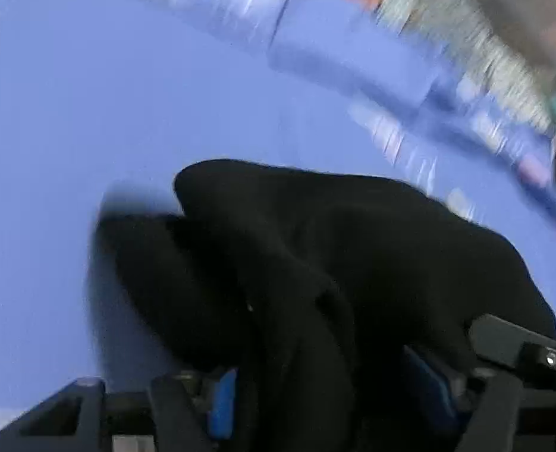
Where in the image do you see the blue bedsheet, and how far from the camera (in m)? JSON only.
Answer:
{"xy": [27, 137], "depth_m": 0.221}

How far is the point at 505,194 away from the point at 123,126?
1.945 feet

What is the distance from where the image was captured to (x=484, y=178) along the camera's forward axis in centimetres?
62.2

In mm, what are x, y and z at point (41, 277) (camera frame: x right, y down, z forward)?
(-113, 23, 189)

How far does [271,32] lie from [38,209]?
335 millimetres

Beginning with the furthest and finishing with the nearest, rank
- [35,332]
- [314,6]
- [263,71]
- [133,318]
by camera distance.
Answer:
[314,6]
[263,71]
[133,318]
[35,332]

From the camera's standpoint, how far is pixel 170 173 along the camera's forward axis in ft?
0.91

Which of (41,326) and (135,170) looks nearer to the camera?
(41,326)

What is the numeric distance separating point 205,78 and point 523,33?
1.07 meters

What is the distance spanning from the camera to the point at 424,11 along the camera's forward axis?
70.9cm

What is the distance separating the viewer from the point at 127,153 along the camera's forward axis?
0.864ft

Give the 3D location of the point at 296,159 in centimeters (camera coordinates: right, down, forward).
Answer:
(1.5, -5.4, 36.1)

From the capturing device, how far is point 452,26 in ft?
2.44

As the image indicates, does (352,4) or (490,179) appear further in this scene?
(490,179)

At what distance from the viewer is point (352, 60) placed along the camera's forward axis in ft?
1.64

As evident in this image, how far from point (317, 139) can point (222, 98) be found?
0.10 metres

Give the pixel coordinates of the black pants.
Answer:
(324, 245)

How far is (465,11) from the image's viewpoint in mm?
816

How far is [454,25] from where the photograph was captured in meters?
0.75
